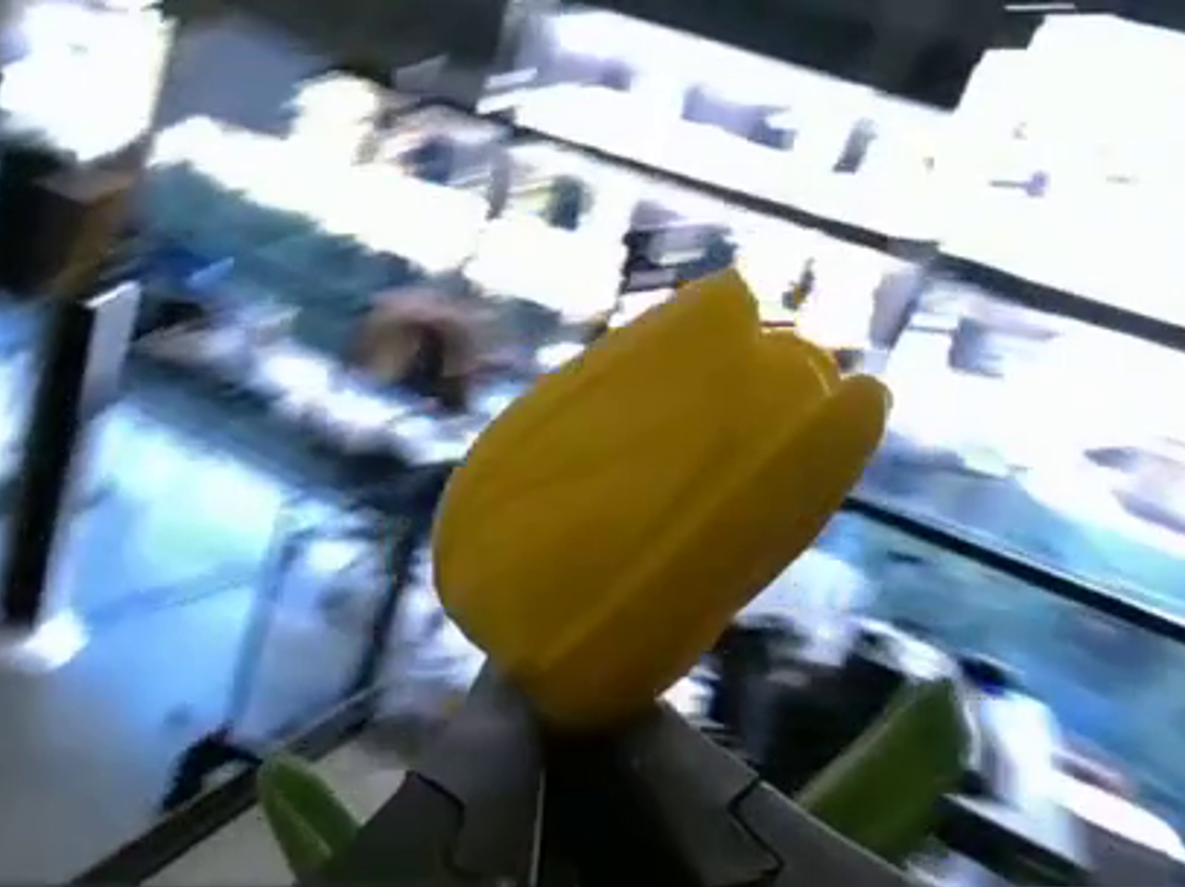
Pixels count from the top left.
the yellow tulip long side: 3.9 cm
